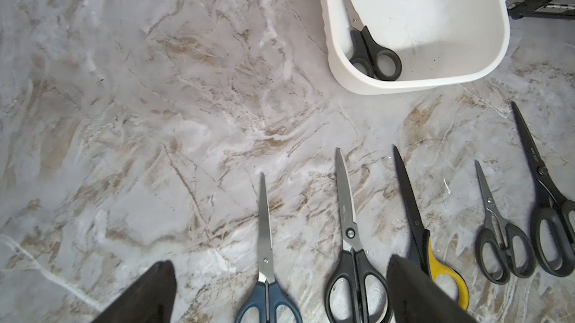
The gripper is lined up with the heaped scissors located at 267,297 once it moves 0.014 metres left and 0.158 metres down.
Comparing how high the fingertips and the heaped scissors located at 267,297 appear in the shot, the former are higher.
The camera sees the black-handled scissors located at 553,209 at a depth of 0.265 metres.
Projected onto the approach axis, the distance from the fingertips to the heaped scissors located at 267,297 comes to 0.086 metres.
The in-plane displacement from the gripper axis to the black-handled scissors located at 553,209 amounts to 0.286 metres right and 0.102 metres down.
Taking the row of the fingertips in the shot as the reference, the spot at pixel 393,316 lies below it.
